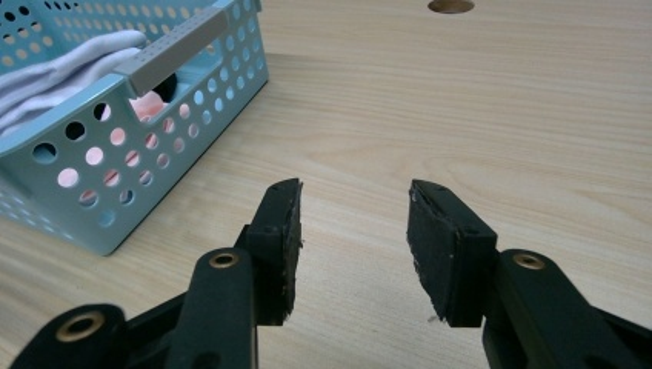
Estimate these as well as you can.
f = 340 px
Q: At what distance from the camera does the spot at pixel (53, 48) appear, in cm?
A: 36.4cm.
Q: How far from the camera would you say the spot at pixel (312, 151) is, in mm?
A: 228mm.
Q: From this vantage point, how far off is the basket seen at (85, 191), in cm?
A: 16.0cm.
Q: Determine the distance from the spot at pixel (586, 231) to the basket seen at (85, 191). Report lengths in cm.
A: 24.8cm.
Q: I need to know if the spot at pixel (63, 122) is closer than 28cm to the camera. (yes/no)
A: Yes.
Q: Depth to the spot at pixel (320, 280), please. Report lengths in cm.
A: 16.3cm.
